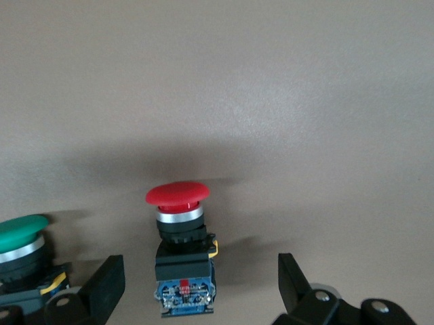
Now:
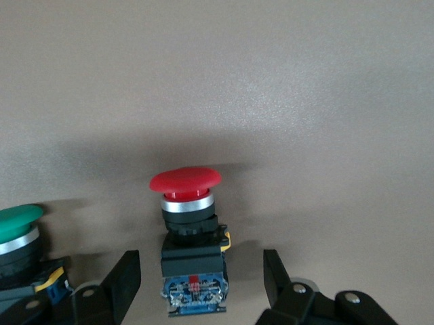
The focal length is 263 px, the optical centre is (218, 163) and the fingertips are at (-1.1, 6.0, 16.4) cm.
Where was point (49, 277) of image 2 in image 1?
[53, 282]
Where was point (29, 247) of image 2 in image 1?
[36, 254]
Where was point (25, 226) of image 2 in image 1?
[32, 235]
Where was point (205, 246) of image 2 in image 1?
[195, 253]
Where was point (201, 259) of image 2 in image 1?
[191, 265]
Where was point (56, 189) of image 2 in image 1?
[60, 201]
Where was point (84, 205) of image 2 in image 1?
[86, 215]
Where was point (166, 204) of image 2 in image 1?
[160, 215]
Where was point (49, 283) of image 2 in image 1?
[53, 287]
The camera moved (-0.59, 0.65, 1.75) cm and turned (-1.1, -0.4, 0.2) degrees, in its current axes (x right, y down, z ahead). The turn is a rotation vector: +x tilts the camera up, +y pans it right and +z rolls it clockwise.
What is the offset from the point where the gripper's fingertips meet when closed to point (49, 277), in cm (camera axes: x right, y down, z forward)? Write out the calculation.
Same point in image 1: (53, 282)
Lens distortion: small
With the camera's turn undone = (53, 282) rotated by (1.1, 0.4, -0.2) degrees = (57, 276)
Disparity in x = 57 - 49 = 8 px, too small to triangulate
Depth by eye ≈ 15.1 cm
Right of the camera ≈ -9.8 cm
Down from the camera ≈ 6.7 cm
Offset = (right, down, depth) - fingertips = (-9.8, 6.7, 15.1) - (-1.1, 6.0, 16.4) = (-8.7, 0.7, -1.3) cm
Is that point where the fingertips would close? no
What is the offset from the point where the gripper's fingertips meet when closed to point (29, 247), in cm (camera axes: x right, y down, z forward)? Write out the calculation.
Same point in image 1: (36, 254)
Lens distortion: small
With the camera's turn undone = (36, 254) rotated by (1.1, 0.4, -0.2) degrees = (40, 249)
Disparity in x = 40 - 29 = 11 px
Pixels from centre = 40 - 218 = -178 px
Depth = (focal length · move right - pixels from centre · move ahead) / disparity = (263 · (-0.59) - (-178) · 1.75) / 11 = (-155.17 - (-311.5)) / 11 = 156.33 / 11 = 14.2 cm
Right of the camera = (x - centre x) · depth / focal length = (29 - 218) · 14.2 / 263 = -10.2 cm
Down from the camera = (y - centre y) · depth / focal length = (247 - 163) · 14.2 / 263 = 4.5 cm
Offset = (right, down, depth) - fingertips = (-10.2, 4.5, 14.2) - (-1.1, 6.0, 16.4) = (-9.1, -1.5, -2.2) cm
Is that point where the fingertips would close? no
